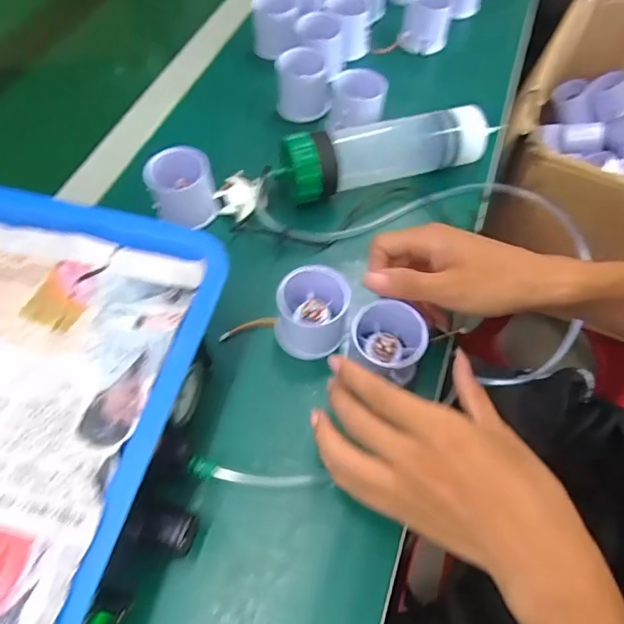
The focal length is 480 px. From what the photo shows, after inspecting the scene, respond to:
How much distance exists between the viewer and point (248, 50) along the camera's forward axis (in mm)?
578

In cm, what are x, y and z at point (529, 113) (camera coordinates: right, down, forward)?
(24.8, -22.7, 55.1)

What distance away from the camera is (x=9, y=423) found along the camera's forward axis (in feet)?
0.868

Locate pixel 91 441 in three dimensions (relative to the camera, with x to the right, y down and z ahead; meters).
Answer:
(-0.119, 0.070, 0.260)

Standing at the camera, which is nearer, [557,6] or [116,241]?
[116,241]

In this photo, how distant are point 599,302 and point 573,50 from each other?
0.597 meters

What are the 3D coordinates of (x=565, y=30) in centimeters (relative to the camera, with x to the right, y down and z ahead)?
(36.8, -41.0, 70.3)

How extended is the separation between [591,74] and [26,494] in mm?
913

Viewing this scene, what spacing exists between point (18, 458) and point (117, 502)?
0.065m

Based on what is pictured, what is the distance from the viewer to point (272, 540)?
1.040ft

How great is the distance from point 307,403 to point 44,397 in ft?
0.596

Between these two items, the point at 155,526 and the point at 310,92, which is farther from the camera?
the point at 310,92

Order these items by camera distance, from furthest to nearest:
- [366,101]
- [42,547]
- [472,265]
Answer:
[366,101], [472,265], [42,547]

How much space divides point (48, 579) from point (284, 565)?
0.140 m

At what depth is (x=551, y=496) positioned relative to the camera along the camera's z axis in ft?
0.842

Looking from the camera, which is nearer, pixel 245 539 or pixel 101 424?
pixel 101 424

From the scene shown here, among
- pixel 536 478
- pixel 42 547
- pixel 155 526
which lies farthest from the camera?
pixel 155 526

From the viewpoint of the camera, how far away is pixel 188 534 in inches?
11.32

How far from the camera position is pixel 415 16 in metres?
0.560

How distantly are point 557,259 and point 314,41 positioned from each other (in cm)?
36.1

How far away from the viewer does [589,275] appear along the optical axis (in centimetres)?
32.1

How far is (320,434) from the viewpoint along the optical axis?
0.309 m

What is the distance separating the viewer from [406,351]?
1.230 feet
